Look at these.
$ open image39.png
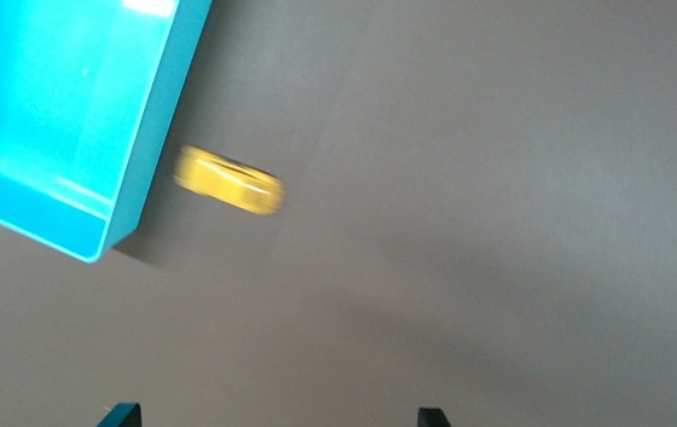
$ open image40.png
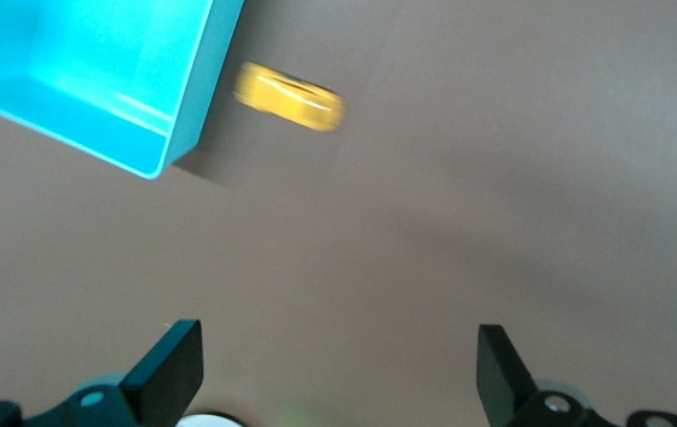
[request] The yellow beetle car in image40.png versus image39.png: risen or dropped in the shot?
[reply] Risen.
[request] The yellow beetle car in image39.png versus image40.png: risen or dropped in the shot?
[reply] Dropped.
